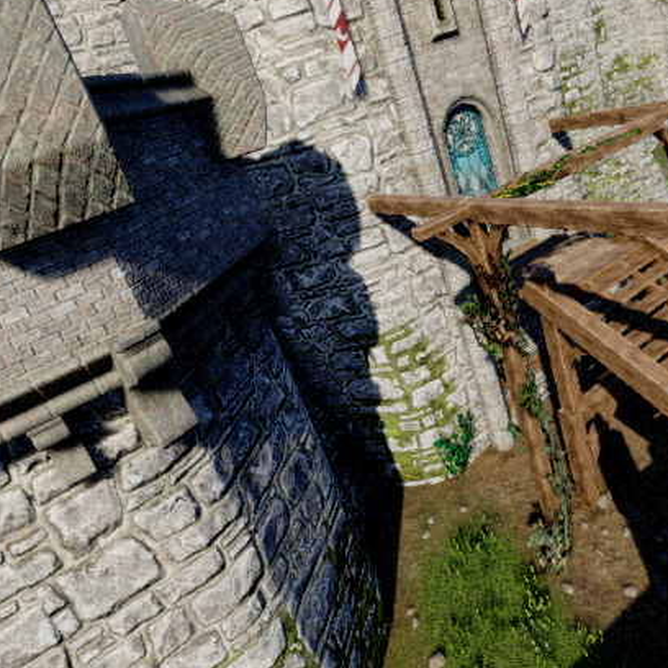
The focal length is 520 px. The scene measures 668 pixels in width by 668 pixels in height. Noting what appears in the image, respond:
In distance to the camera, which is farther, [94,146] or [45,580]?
[45,580]

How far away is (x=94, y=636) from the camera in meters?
6.87

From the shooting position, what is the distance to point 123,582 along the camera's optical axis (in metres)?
6.86

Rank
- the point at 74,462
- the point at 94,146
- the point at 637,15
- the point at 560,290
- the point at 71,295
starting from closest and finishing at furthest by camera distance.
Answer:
1. the point at 94,146
2. the point at 71,295
3. the point at 74,462
4. the point at 560,290
5. the point at 637,15

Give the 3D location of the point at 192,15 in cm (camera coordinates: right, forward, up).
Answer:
(-186, 666, 422)

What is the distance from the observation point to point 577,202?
6.47 meters

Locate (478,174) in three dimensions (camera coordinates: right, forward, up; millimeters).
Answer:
(3677, 12607, 4063)

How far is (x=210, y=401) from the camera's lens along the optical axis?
729cm

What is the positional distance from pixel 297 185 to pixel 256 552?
7.27 metres

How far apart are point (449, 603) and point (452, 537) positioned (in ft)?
5.33

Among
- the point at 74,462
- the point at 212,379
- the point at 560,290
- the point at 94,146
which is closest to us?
the point at 94,146

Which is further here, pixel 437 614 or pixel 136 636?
pixel 437 614

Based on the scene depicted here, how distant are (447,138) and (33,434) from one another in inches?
404

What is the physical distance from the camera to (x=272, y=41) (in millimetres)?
10020

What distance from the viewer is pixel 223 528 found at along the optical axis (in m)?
7.36

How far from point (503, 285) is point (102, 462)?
6.32m

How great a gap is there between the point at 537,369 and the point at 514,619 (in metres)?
6.47

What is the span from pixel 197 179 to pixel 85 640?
568cm

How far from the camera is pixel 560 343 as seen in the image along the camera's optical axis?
10233mm

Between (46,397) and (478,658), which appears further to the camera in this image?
(478,658)

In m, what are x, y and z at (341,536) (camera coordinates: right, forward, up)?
(0.18, 10.06, -3.62)

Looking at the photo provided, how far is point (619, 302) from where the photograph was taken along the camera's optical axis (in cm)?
971

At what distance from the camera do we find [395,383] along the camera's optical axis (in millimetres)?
13210
